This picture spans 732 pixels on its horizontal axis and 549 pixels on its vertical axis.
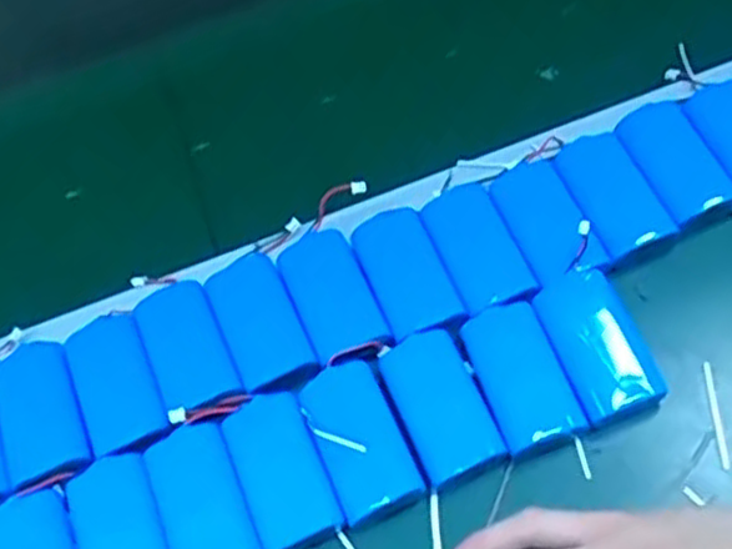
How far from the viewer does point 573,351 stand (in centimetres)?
39.2

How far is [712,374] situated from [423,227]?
15.4 centimetres

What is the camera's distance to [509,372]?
394 mm

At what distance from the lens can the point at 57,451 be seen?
15.93 inches

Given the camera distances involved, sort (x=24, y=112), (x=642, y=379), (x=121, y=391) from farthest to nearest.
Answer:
(x=24, y=112)
(x=121, y=391)
(x=642, y=379)

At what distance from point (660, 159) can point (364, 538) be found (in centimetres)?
23.5

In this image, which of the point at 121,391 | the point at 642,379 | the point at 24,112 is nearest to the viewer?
the point at 642,379

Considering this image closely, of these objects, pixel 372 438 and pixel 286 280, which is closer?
pixel 372 438

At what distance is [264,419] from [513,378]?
0.376 feet

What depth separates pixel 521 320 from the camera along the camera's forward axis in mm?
402

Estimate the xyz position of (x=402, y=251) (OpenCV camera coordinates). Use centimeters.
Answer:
(1.8, -1.2, 43.1)

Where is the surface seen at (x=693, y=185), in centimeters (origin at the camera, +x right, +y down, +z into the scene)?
(16.1, -4.4, 41.8)

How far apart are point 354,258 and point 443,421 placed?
0.10m

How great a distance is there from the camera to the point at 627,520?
336 millimetres

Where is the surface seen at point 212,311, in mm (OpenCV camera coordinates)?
(-75, 18, 428)

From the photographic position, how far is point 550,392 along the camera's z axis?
38.5 centimetres

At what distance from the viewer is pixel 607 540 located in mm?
330

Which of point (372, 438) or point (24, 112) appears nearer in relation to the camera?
point (372, 438)

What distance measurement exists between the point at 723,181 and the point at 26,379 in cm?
35.3

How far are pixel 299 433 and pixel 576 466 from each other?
12.4cm

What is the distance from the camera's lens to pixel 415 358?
1.325 ft

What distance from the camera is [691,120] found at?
1.435 ft
